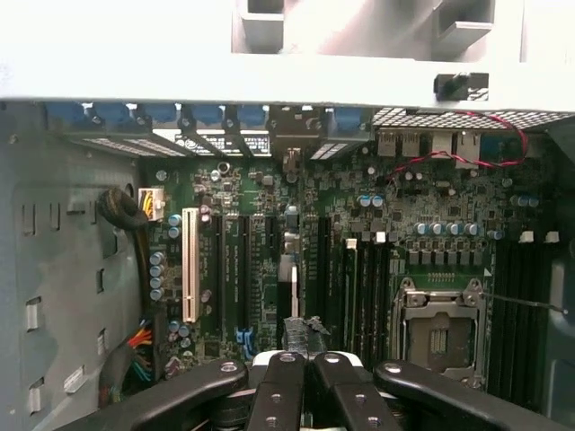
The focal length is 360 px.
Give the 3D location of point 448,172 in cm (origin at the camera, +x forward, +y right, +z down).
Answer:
(27.6, 12.7, -3.7)

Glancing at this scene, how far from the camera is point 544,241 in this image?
0.271 m

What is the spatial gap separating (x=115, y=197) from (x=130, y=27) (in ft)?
0.520

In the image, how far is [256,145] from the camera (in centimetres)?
20.9

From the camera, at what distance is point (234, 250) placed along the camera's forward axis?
27.7 cm

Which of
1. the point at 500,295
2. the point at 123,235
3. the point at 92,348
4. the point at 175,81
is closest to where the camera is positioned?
the point at 175,81

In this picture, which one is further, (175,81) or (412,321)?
(412,321)

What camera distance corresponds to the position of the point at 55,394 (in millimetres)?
173

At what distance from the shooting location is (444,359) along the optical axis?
28.5cm

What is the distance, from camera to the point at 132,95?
0.120 m

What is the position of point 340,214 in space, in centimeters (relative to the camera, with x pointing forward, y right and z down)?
(27.7, 4.2, -0.4)

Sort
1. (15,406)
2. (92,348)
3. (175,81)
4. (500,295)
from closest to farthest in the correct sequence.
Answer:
(175,81), (15,406), (92,348), (500,295)

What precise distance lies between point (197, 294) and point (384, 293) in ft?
0.480

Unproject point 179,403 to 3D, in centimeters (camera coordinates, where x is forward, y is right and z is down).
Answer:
(8.5, -2.6, 4.5)

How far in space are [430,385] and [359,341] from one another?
0.197 metres

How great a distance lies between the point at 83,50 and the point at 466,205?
0.270m

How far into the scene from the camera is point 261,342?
0.928ft

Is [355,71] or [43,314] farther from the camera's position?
[43,314]

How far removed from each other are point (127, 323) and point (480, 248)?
27.6 cm

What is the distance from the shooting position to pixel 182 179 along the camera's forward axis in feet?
0.894

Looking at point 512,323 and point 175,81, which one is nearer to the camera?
point 175,81

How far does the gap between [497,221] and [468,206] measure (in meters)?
0.027

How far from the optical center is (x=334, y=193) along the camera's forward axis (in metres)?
0.276
